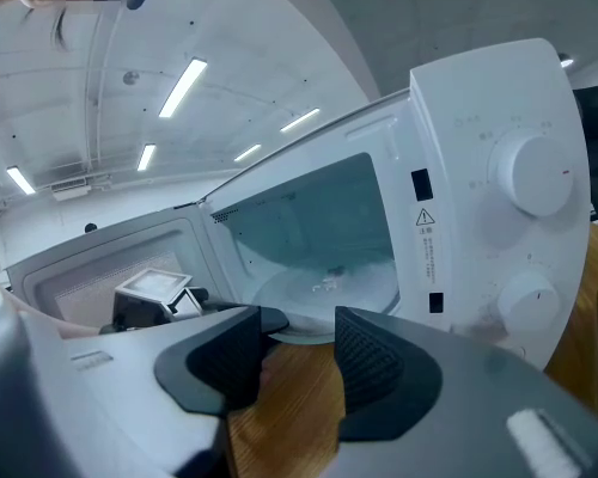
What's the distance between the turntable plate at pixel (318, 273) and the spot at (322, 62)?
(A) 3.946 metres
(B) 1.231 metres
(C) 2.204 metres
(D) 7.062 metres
A
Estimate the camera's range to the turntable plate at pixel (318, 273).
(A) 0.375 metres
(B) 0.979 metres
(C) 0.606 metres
A
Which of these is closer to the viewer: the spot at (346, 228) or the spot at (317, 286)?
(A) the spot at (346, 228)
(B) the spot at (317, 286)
B
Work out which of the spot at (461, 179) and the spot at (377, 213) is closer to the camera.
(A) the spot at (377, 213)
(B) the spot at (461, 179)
B
